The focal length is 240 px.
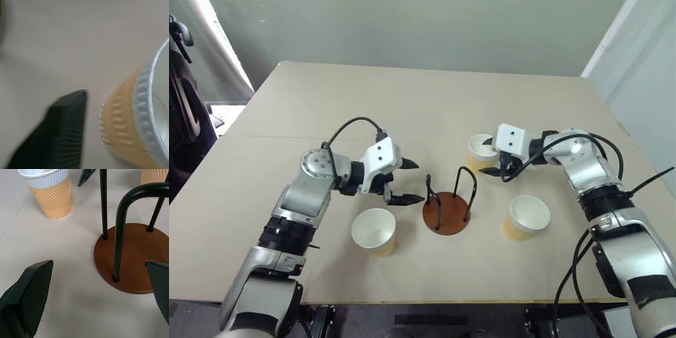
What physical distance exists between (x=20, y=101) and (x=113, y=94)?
62mm

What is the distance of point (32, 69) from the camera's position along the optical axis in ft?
0.575

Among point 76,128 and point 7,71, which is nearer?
point 76,128

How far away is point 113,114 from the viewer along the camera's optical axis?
5.80 inches

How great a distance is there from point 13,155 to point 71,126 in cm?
1.8

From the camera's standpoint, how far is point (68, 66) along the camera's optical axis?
0.601 ft

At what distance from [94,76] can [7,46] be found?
6.6cm

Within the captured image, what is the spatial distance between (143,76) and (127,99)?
2.1 centimetres

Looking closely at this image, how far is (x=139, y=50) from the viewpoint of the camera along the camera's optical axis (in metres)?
0.206

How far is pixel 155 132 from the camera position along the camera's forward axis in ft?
0.319

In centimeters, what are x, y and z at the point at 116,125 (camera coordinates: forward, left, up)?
(14.3, -1.9, -2.4)

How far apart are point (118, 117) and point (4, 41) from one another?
0.315 feet

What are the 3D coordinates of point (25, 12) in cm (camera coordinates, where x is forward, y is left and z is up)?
(18.3, 4.3, 5.3)

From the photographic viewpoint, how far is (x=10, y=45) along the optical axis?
0.574ft

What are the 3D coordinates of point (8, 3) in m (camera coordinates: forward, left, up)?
(0.181, 0.055, 0.059)

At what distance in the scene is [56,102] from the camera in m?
0.088

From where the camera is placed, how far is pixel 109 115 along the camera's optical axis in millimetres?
158

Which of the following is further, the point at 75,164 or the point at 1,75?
the point at 1,75

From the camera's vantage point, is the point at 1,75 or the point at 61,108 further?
the point at 1,75

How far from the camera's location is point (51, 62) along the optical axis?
18.0cm

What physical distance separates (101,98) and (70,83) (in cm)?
2.6
